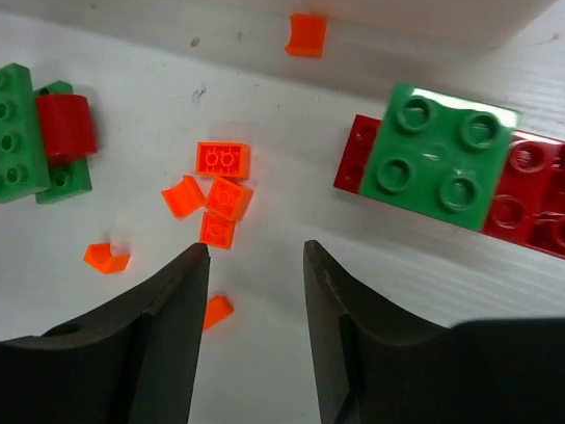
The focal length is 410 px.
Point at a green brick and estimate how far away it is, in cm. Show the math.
Position in the image: (439, 152)
Endpoints: (379, 134), (500, 173)
Apparent span = √((500 - 379)² + (173 - 134)²) = 127 px
Real span ≈ 3.1 cm
Depth = focal length · real span / apparent span = 410 · 3.1 / 127 = 10.0 cm
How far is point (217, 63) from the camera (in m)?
0.21
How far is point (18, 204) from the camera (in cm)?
24.3
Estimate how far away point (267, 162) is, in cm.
19.8
